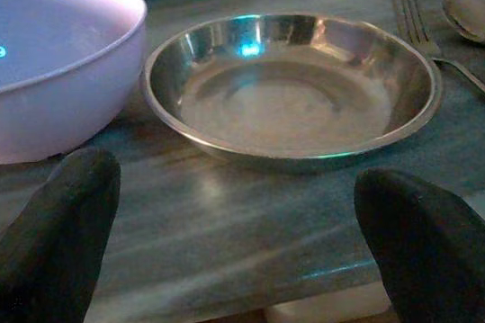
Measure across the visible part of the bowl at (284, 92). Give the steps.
Actual size ≈ 14.6 cm
Endpoints: (144, 92), (441, 92)
Size in pixels = 441 − 144 = 297 px
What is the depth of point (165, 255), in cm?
14.3
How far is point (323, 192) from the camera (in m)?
0.162
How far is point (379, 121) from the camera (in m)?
0.190
